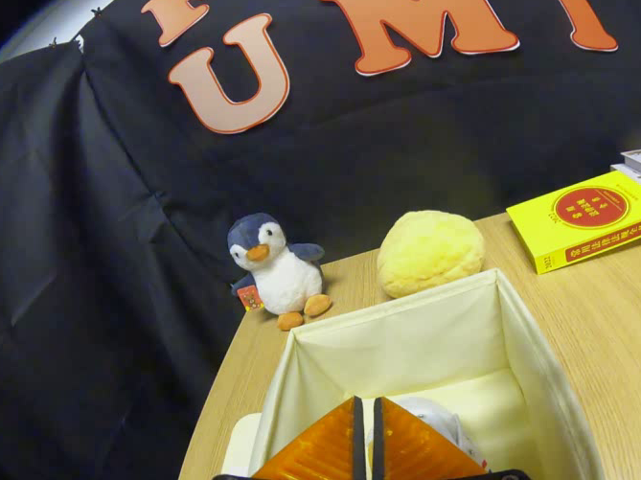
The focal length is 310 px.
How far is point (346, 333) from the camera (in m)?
0.286
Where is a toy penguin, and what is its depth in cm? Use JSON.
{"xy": [281, 265], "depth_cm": 52.9}
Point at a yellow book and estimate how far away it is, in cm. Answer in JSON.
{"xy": [600, 213], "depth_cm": 38.9}
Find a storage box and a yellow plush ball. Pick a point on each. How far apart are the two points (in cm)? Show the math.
Storage box: pixel (446, 344), depth ≈ 28.5 cm
Yellow plush ball: pixel (429, 256), depth ≈ 40.8 cm
Difference across the image ≈ 10.3 cm
Depth difference = 40.8 − 28.5 = 12.3 cm
Total distance = √(difference across the image² + depth difference²) = √(10.3² + 12.3²) = 16.0 cm
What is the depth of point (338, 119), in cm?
59.6
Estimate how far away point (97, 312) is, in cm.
59.7
